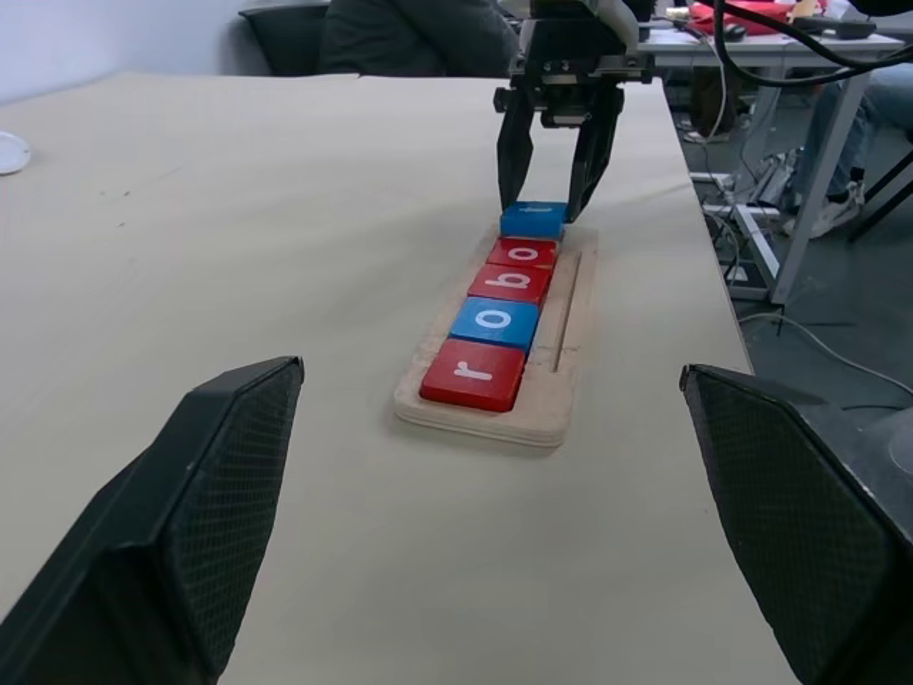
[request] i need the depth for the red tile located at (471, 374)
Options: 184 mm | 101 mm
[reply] 184 mm
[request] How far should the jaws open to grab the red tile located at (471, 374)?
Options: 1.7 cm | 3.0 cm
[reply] 3.0 cm
